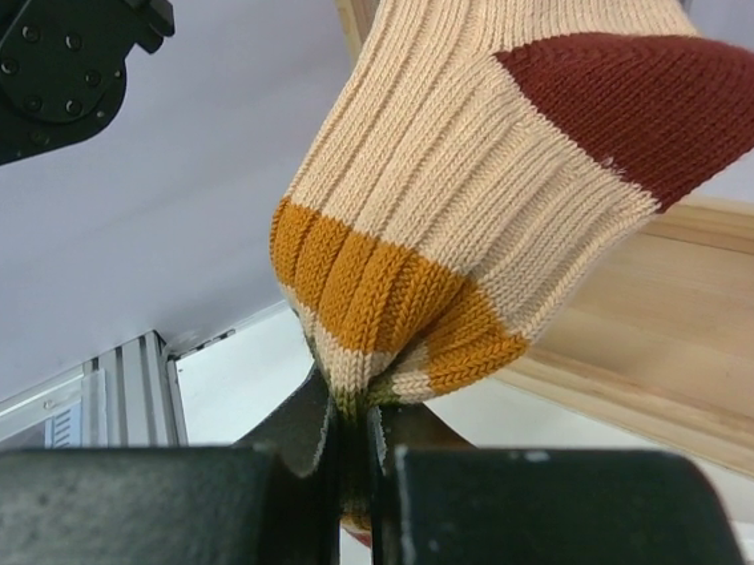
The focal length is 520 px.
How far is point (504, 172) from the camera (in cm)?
9.1
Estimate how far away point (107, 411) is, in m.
0.548
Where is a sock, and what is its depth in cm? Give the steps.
Pixel: (531, 105)
Opposite edges: (373, 30), (586, 270)
Size in pixels = √((586 − 373)² + (270 − 30)²) = 321 px
True size ≈ 6.2 cm
Distance = focal length × true size / size in pixels = 520 × 6.2 / 321 = 10.0 cm
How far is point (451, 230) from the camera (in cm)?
9.1
